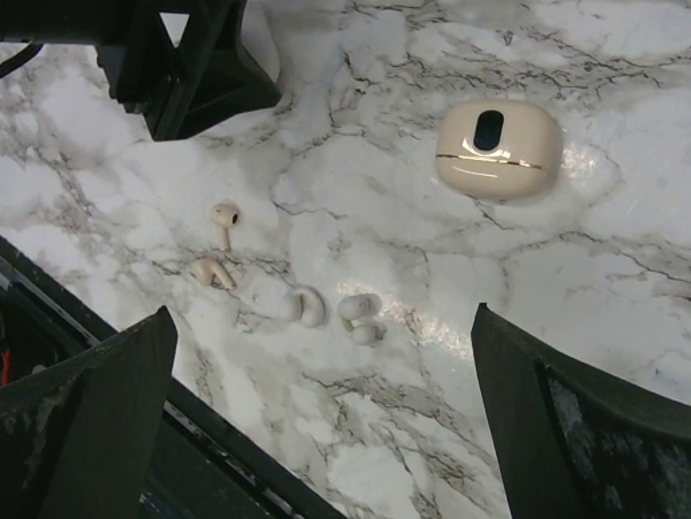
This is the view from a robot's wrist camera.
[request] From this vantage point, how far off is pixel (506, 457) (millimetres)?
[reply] Around 119 millimetres.
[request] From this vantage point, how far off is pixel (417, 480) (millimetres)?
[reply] Around 284 millimetres.
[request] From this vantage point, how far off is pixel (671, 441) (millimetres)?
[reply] Around 59 millimetres.
